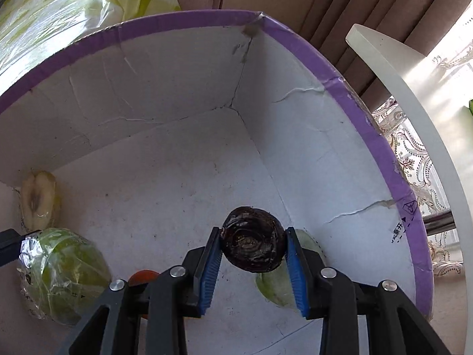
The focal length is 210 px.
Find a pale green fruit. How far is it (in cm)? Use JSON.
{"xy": [275, 286], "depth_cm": 13.2}
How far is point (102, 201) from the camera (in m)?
0.151
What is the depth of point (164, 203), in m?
0.167
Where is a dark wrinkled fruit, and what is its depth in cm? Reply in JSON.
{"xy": [252, 245], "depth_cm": 11.1}
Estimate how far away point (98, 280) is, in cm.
11.0
